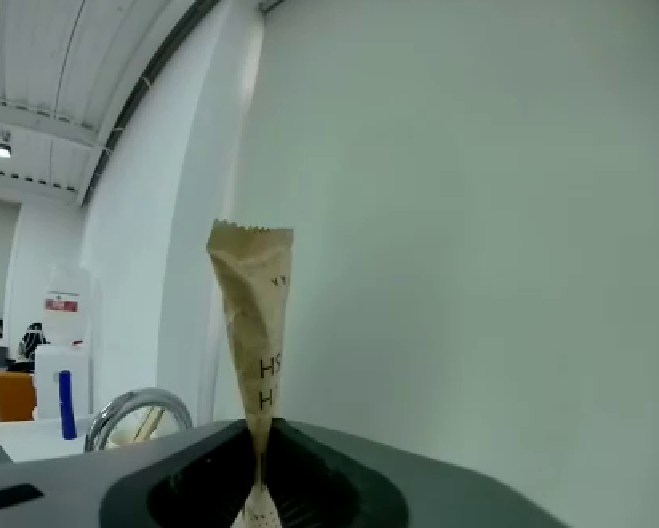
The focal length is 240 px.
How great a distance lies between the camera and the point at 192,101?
1.921 ft

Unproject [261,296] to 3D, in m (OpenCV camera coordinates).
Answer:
(-0.025, 0.012, 0.086)

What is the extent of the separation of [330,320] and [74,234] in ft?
14.766

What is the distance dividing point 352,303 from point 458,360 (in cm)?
17.8

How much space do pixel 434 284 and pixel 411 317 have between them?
0.188 ft

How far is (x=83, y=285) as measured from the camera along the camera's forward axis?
0.880 meters

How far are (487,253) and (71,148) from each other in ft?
12.296

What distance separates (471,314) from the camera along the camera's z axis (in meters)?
0.318

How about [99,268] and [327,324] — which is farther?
[99,268]

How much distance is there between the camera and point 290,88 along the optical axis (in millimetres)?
629

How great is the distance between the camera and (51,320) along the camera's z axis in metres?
0.696

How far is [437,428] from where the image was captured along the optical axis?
0.959ft

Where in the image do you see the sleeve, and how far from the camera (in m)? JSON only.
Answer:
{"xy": [251, 322], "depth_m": 0.084}

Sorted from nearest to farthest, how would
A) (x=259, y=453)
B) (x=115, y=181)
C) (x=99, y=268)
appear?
(x=259, y=453) → (x=99, y=268) → (x=115, y=181)

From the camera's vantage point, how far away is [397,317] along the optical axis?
36.3 centimetres

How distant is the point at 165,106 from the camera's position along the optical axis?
0.790 metres

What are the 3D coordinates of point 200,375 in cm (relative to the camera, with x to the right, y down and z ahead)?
(-31.8, 28.2, 51.1)

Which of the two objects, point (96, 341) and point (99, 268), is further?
point (99, 268)
